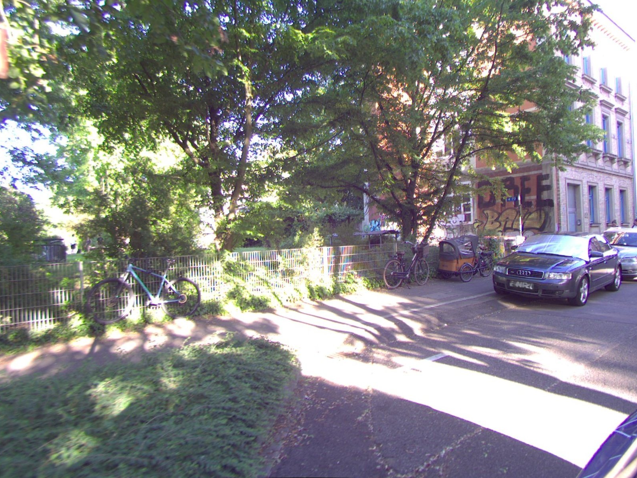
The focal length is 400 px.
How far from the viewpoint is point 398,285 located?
10.0m

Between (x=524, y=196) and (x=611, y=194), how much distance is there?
717 centimetres

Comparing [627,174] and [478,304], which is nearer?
[478,304]

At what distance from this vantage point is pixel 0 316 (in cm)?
614

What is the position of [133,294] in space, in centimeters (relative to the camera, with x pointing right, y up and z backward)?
(-310, -89, -657)

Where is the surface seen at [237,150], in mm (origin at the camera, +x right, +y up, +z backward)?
(-2176, 2276, -10464)

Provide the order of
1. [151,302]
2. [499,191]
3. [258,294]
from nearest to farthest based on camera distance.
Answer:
[151,302] → [258,294] → [499,191]

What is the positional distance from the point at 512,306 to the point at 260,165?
20.4ft

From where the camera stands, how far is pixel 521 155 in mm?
15570

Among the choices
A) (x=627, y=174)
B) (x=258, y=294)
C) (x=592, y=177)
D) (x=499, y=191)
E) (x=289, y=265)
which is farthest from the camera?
(x=627, y=174)

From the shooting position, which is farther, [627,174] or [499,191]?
[627,174]

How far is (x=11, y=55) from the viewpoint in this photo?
1.45m

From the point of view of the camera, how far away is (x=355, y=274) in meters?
11.1

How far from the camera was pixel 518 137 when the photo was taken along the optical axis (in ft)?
44.9

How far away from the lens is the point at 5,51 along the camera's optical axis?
4.74 ft

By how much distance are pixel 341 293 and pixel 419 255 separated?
2593mm

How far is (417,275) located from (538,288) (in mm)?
3487

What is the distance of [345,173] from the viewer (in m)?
13.0

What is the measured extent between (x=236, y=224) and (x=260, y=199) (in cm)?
91

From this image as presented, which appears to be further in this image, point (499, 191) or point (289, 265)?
point (499, 191)

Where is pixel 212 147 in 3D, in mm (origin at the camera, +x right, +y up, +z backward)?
(-2823, 2333, -10395)

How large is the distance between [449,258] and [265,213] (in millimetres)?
5355

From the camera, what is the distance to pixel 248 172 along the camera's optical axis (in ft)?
35.2
